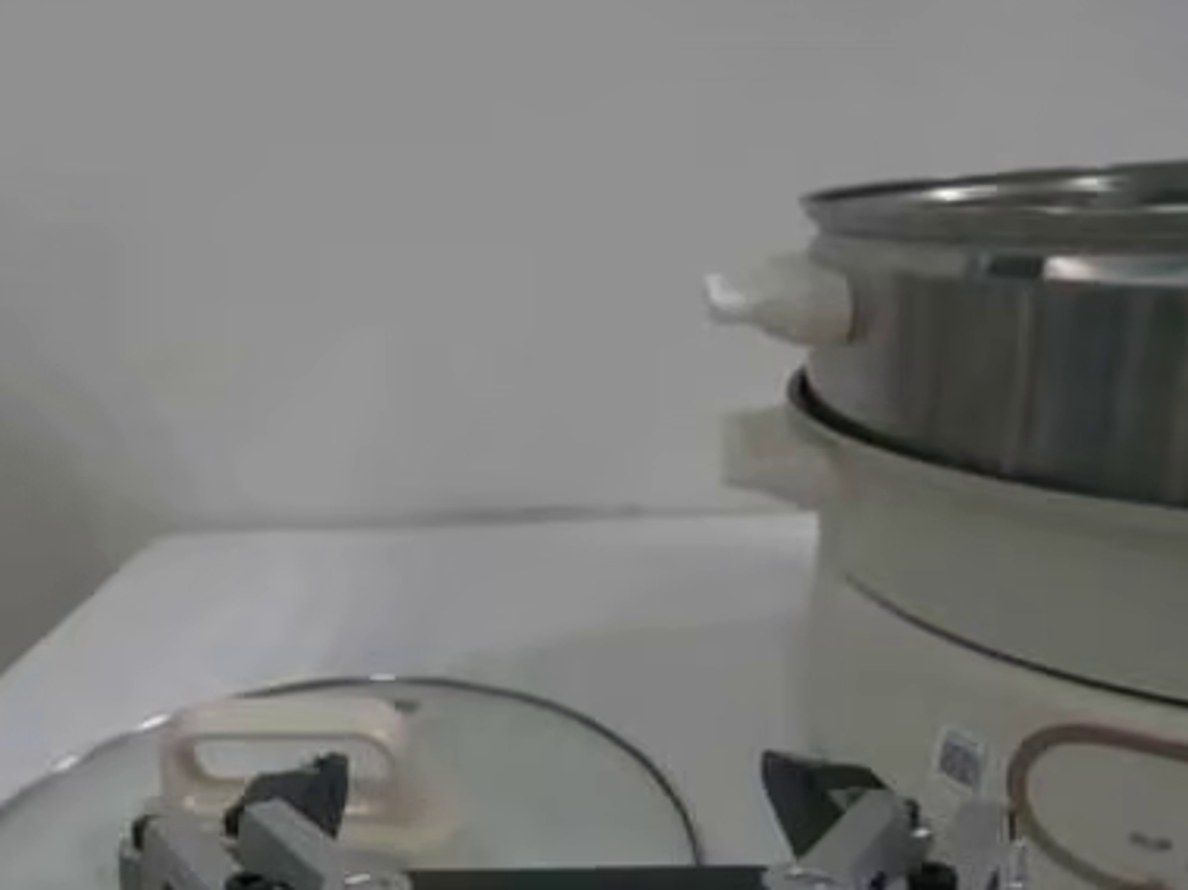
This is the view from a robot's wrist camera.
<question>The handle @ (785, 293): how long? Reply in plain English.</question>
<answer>Judging from the image, the handle @ (785, 293) is about 4.6 centimetres long.</answer>
